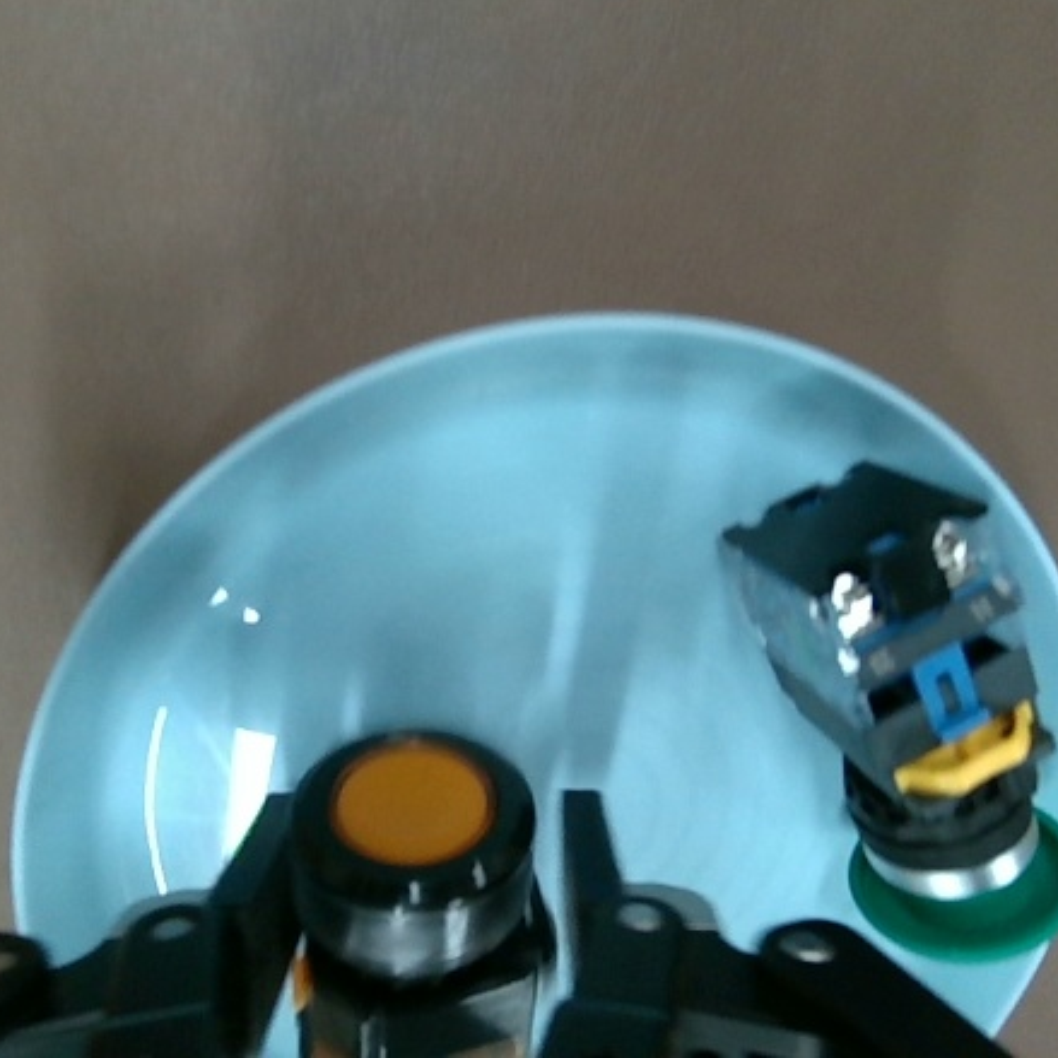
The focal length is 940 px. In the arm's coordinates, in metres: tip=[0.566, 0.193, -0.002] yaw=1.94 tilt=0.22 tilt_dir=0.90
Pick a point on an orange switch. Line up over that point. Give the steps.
Orange switch: at (410, 813)
Going straight down, the gripper lands at: (435, 843)
Offset right in the picture: about -0.004 m
Offset up in the picture: about 0.025 m
Picture right, in the arm's axes = (cos(yaw), sin(yaw)) = (cos(1.94), sin(1.94)) = (-0.361, 0.933)
Picture up, in the arm's axes = (-sin(yaw), cos(yaw)) = (-0.933, -0.361)
Move = offset right * picture right + offset up * picture up = -0.004 * (-0.361, 0.933) + 0.025 * (-0.933, -0.361) = (-0.022, -0.013) m
New position = tip + move = (0.566, 0.193) + (-0.022, -0.013) = (0.544, 0.180) m
Length of the move = sqrt((-0.022)^2 + (-0.013)^2) = 0.026 m
Lined up before moving (within 0.02 m)? 0.026 >= 0.02, so no
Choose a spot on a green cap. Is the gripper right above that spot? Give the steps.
Green cap: at (1020, 907)
Going straight down, the gripper lands at: (435, 843)
Offset right in the picture: about 0.094 m
Offset up in the picture: about -0.004 m
Picture right, in the arm's axes = (cos(yaw), sin(yaw)) = (cos(1.94), sin(1.94)) = (-0.361, 0.933)
Picture up, in the arm's axes = (-sin(yaw), cos(yaw)) = (-0.933, -0.361)
Move = offset right * picture right + offset up * picture up = 0.094 * (-0.361, 0.933) + (-0.004) * (-0.933, -0.361) = (-0.030, 0.089) m
New position = tip + move = (0.566, 0.193) + (-0.030, 0.089) = (0.536, 0.282) m
Length of the move = sqrt((-0.030)^2 + 0.089^2) = 0.094 m
Lined up (within 0.02 m)? 0.094 >= 0.02, so no
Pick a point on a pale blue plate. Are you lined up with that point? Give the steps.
Pale blue plate: at (442, 507)
Going straight down, the gripper lands at: (435, 843)
Offset right in the picture: about 0.004 m
Offset up in the picture: about 0.060 m
Picture right, in the arm's axes = (cos(yaw), sin(yaw)) = (cos(1.94), sin(1.94)) = (-0.361, 0.933)
Picture up, in the arm's axes = (-sin(yaw), cos(yaw)) = (-0.933, -0.361)
Move = offset right * picture right + offset up * picture up = 0.004 * (-0.361, 0.933) + 0.060 * (-0.933, -0.361) = (-0.057, -0.018) m
New position = tip + move = (0.566, 0.193) + (-0.057, -0.018) = (0.509, 0.175) m
Length of the move = sqrt((-0.057)^2 + (-0.018)^2) = 0.060 m
Lined up (within 0.02 m)? 0.060 >= 0.02, so no
